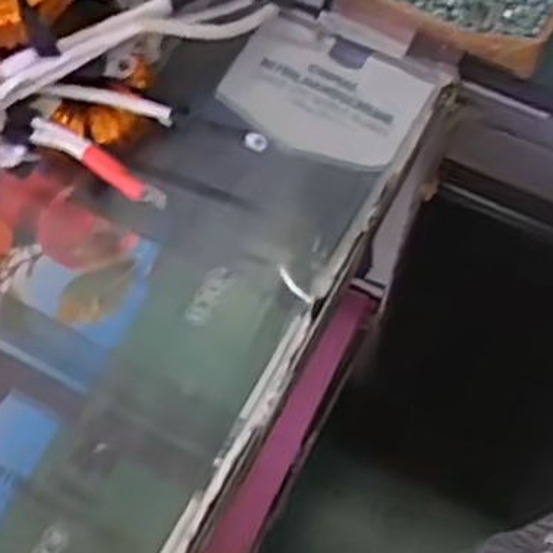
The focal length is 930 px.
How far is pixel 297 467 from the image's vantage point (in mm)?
1041

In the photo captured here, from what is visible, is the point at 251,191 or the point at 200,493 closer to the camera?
the point at 200,493

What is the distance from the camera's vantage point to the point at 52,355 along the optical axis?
64.8cm

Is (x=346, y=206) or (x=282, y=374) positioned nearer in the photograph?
(x=282, y=374)

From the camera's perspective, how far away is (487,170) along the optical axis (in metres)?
0.838

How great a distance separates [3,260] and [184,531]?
240 mm

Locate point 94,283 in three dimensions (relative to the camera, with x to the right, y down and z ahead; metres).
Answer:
(-0.133, 0.005, 0.671)

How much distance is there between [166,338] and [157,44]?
0.234m

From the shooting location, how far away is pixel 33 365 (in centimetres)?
64.4

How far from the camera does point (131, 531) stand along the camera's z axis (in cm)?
59.1

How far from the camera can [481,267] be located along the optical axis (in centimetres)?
135.5

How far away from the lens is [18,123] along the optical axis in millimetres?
677

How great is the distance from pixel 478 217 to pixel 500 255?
0.072m

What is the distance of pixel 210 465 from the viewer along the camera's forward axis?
610mm

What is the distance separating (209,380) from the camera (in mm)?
634

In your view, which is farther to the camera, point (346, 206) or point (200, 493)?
point (346, 206)

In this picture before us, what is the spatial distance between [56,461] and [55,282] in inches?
5.24

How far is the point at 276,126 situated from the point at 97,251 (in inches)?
6.77

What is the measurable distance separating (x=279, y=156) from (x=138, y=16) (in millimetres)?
148

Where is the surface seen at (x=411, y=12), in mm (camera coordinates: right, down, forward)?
(108, -212, 759)

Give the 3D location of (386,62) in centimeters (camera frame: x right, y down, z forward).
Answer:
(8.8, -17.3, 76.1)
